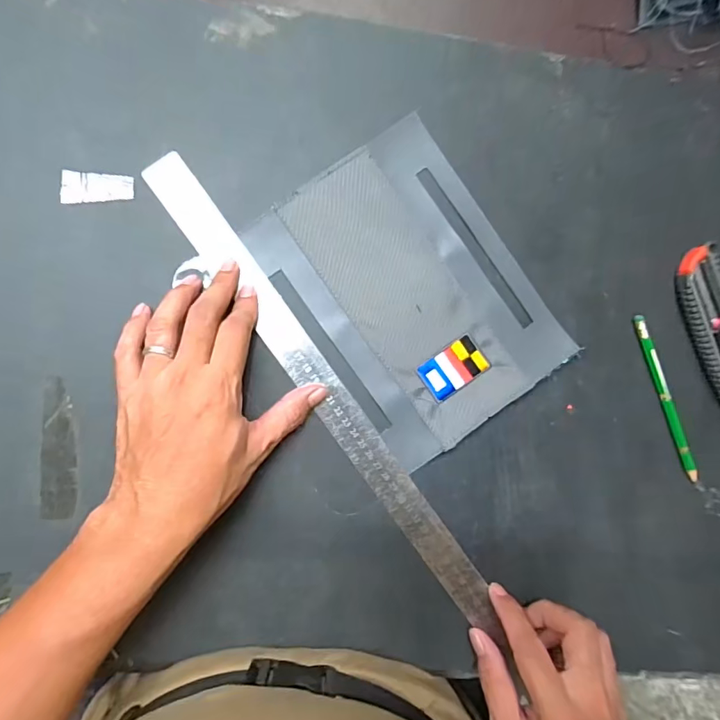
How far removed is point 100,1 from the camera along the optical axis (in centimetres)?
32.8

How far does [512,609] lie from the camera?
33.4 centimetres

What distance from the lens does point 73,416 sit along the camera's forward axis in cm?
32.7

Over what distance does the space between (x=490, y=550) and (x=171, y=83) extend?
0.42 m

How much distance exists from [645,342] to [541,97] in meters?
0.21

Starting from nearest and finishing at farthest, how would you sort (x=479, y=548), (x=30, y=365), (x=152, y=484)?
(x=152, y=484), (x=30, y=365), (x=479, y=548)

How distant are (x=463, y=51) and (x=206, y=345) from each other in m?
0.29

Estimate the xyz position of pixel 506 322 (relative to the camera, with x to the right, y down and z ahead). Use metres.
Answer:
(0.111, -0.028, 0.354)

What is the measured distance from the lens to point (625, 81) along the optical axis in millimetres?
375

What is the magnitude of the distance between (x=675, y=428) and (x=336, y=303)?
0.933ft

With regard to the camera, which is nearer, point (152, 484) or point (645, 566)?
point (152, 484)

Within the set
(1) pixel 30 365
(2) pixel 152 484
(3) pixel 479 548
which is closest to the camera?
(2) pixel 152 484

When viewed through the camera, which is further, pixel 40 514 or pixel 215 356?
pixel 40 514

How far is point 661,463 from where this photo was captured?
0.37m

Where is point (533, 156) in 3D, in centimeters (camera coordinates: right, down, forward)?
(13.7, -16.1, 37.0)

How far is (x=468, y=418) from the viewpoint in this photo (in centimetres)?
34.8

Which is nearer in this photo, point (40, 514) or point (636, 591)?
point (40, 514)

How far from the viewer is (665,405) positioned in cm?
36.9

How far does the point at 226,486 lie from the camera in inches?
11.39

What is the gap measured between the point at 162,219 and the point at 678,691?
5.423 feet

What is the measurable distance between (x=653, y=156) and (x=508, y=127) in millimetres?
122

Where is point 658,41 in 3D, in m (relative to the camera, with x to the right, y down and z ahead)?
(0.239, -0.255, 0.374)

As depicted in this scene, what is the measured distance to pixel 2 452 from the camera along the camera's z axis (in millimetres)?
323
